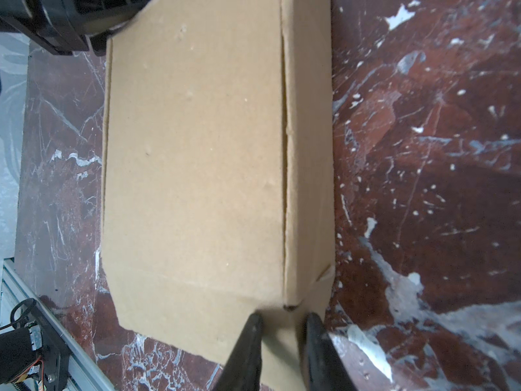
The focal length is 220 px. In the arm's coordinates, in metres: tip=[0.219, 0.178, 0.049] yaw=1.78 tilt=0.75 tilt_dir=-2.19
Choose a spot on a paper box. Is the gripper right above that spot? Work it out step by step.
Paper box: pixel (193, 162)
Where the gripper would land: (278, 323)
Gap right in the picture ~ -0.041 m
Gap up in the picture ~ 0.067 m
Picture right, in the arm's axes = (cos(yaw), sin(yaw)) = (cos(1.78), sin(1.78)) = (-0.208, 0.978)
Picture up, in the arm's axes = (-sin(yaw), cos(yaw)) = (-0.978, -0.208)
Move = gap right * picture right + gap up * picture up = -0.041 * (-0.208, 0.978) + 0.067 * (-0.978, -0.208) = (-0.057, -0.054) m
Target = tip + move = (0.219, 0.178) + (-0.057, -0.054) = (0.162, 0.124) m
Length of the move = sqrt((-0.057)**2 + (-0.054)**2) = 0.079 m
Lined up (within 0.02 m)? 0.079 >= 0.02, so no
